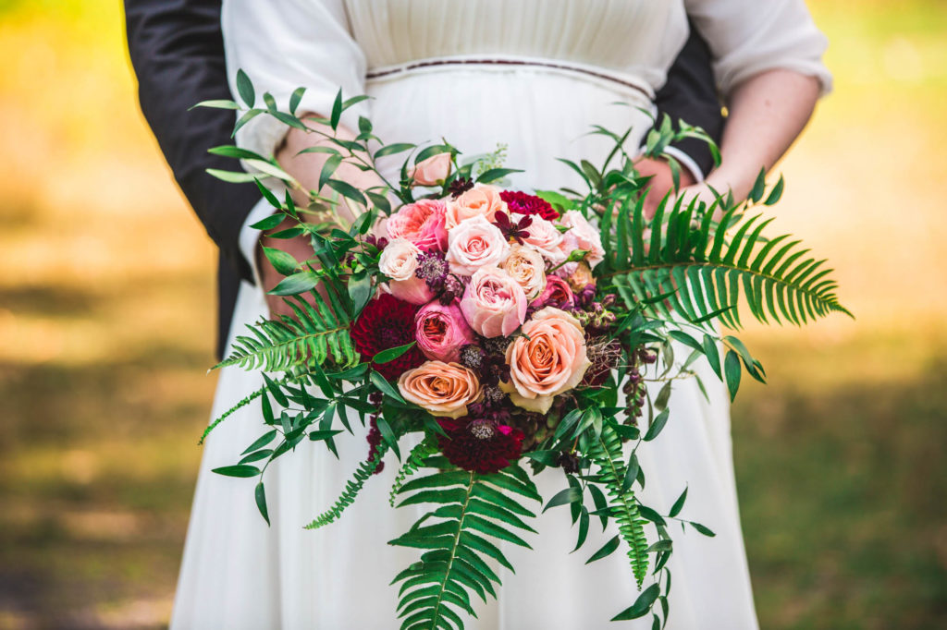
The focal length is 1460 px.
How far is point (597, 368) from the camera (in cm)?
138.2
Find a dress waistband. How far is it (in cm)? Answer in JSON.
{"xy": [513, 65], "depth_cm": 164.3}
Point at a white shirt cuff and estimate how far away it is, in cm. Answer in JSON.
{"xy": [253, 236], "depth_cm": 163.3}
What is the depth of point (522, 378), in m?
1.329
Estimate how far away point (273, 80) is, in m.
1.551
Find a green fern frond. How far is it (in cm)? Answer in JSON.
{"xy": [717, 268], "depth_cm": 140.9}
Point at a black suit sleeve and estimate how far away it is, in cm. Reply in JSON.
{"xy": [693, 99], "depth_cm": 176.6}
